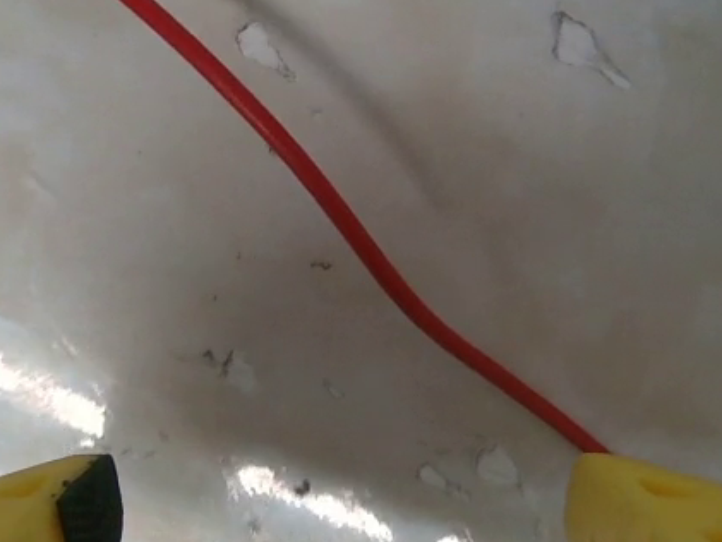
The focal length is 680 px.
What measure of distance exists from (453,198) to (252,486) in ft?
0.199

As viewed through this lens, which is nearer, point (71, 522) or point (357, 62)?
point (71, 522)

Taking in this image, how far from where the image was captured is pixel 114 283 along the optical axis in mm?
113

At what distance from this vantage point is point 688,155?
0.369 ft

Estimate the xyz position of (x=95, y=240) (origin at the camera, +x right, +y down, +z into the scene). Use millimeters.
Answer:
(-45, -5, 112)

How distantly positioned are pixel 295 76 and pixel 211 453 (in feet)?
0.216

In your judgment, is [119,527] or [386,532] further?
[386,532]

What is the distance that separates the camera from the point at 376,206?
112mm

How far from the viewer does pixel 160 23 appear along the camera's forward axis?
0.106 metres

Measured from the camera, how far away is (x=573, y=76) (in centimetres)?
11.0

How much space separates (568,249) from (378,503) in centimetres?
5.5

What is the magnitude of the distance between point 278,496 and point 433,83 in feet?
0.248

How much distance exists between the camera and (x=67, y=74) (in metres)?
0.107

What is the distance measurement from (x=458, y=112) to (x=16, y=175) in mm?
74

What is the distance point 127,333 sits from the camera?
0.375ft

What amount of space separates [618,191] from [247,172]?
6.2 cm

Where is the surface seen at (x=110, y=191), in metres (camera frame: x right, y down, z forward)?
(-0.042, -0.013, 0.110)

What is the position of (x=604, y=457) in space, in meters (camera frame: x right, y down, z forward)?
(0.032, 0.024, 0.090)

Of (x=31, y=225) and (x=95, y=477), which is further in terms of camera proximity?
(x=31, y=225)

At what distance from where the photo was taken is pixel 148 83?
4.24 inches

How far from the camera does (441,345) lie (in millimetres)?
116
